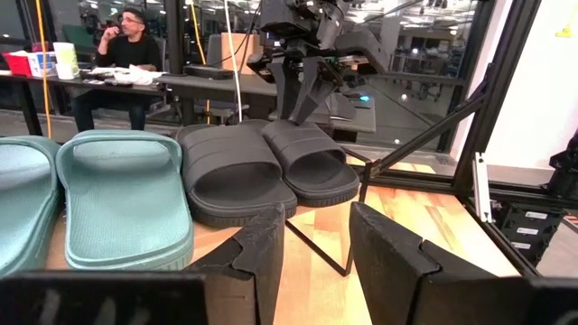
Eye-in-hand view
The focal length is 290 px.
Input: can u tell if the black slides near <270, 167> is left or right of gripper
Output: It's left for the black slides near <270, 167>.
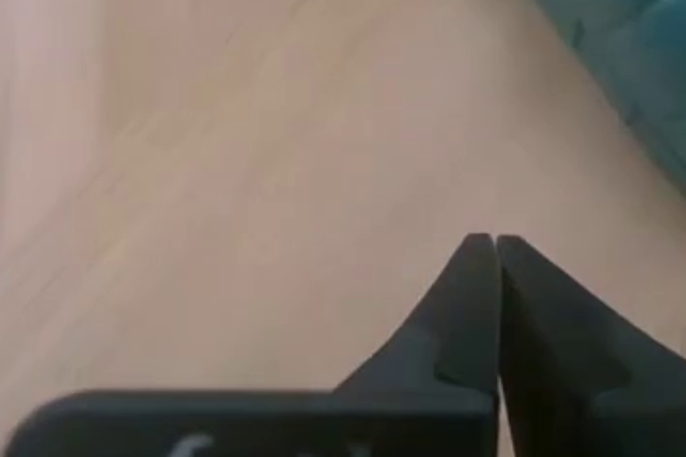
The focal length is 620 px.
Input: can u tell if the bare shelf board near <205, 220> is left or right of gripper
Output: It's left for the bare shelf board near <205, 220>.
